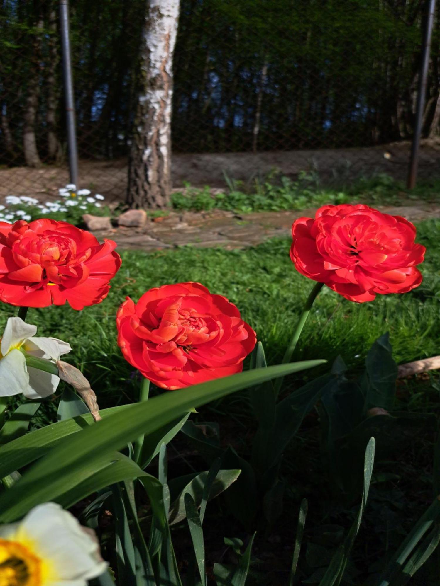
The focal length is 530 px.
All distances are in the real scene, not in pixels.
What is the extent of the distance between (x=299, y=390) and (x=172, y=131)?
5693mm

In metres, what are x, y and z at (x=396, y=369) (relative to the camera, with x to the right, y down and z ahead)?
(0.41, 0.18, 1.23)

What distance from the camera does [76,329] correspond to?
224cm

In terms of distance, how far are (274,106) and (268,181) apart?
1239 mm

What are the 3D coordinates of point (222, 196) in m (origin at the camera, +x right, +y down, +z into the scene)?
(0.03, -0.99, 5.43)

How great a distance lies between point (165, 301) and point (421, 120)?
5.58 metres

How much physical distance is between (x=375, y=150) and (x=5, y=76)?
4797 mm

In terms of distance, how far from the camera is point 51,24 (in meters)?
5.75

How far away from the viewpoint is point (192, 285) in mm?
845

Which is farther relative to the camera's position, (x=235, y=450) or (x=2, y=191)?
(x=2, y=191)

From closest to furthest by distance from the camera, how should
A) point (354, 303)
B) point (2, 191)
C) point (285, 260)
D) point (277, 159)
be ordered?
point (354, 303), point (285, 260), point (2, 191), point (277, 159)

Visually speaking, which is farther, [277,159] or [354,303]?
[277,159]

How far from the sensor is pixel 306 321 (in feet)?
7.36

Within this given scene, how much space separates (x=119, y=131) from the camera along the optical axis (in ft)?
21.7

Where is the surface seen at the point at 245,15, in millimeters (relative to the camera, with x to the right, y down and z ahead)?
(302, -3309, 6320)

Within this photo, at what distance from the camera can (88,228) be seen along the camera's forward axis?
4395 mm

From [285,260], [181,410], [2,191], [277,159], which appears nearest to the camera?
[181,410]

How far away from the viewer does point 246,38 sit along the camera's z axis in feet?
20.9

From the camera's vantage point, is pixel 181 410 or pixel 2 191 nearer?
pixel 181 410

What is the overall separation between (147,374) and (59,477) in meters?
0.23

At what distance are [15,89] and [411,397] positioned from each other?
18.9 ft

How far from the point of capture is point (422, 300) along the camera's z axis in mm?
2688

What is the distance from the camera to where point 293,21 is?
660 centimetres
